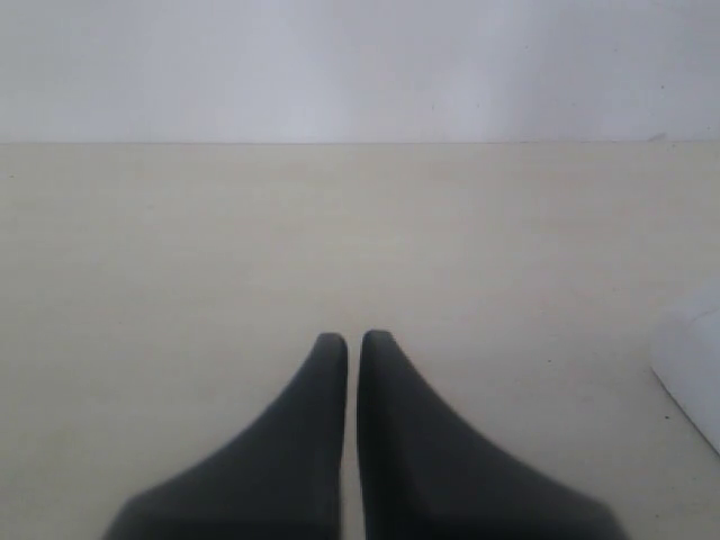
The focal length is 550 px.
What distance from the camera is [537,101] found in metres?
0.635

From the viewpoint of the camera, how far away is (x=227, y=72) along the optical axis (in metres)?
0.608

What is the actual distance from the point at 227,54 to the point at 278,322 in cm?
34.3

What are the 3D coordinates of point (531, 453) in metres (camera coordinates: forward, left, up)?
(0.300, -0.093, -0.112)

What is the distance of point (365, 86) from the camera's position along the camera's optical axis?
61.9cm

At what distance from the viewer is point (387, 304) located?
40.5cm

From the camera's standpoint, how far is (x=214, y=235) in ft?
1.590

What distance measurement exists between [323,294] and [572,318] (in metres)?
0.178

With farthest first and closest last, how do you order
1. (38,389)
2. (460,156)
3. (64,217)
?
(460,156) → (64,217) → (38,389)

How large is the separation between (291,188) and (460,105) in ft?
0.732

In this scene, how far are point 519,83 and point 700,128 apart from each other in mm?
233

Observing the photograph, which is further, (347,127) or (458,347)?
(347,127)

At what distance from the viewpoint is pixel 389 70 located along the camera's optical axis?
2.001 ft

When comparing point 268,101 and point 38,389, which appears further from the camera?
point 268,101

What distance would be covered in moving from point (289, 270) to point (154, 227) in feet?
0.467

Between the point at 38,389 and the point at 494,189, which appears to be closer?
the point at 38,389

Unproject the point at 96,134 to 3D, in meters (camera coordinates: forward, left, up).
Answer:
(0.642, 0.300, 0.127)

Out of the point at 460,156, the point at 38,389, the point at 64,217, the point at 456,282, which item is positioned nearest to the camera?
the point at 38,389

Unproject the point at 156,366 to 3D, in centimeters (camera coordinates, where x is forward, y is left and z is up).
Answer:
(35.3, 12.7, -7.7)

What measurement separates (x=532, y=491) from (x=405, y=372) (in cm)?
3.8

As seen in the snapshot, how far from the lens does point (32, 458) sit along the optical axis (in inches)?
11.72

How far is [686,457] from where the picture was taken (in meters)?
0.297

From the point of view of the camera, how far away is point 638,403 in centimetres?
32.8
